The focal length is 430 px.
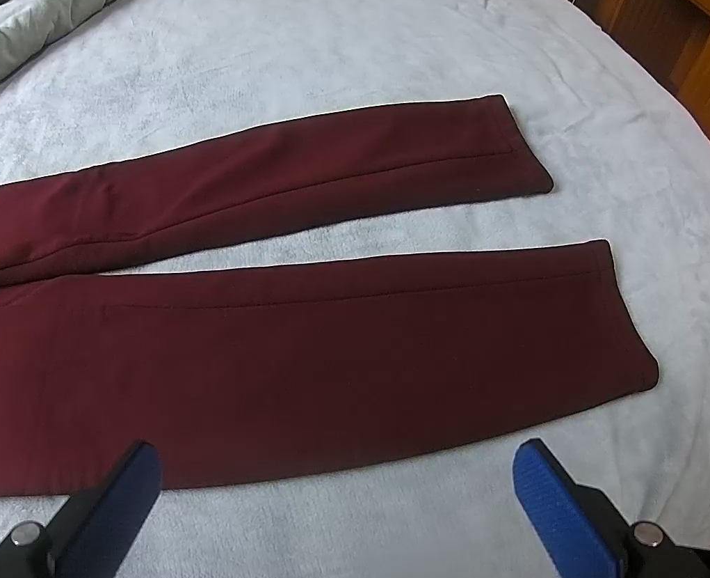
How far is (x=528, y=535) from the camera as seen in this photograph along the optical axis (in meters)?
0.219

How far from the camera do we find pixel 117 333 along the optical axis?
276 millimetres

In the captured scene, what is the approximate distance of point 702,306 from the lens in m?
0.302

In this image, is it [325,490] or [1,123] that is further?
[1,123]

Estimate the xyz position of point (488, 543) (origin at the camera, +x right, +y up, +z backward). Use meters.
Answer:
(0.083, -0.151, -0.218)

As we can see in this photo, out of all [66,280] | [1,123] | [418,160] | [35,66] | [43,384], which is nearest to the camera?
[43,384]

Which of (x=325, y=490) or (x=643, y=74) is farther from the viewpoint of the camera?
(x=643, y=74)

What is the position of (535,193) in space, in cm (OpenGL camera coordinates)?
(16.6, 9.0, -36.6)

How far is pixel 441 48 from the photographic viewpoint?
52.5cm

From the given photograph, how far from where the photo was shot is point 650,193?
0.378 metres

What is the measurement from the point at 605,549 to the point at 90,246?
1.261 feet

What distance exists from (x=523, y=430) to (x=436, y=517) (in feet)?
0.262

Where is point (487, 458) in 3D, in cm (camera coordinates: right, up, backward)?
(8.4, -10.4, -24.5)

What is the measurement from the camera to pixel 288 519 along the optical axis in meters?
0.225

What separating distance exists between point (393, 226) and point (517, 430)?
18.1 centimetres

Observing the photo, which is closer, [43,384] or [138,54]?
[43,384]

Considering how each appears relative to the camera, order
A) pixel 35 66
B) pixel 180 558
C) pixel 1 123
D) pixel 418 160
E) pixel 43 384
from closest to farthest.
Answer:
1. pixel 180 558
2. pixel 43 384
3. pixel 418 160
4. pixel 1 123
5. pixel 35 66

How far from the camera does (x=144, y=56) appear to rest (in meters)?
0.540

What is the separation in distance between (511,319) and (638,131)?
37.7 cm

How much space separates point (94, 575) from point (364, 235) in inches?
11.71

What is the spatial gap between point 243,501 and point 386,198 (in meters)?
0.253

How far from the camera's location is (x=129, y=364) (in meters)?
0.265

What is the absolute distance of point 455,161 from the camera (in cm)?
37.3
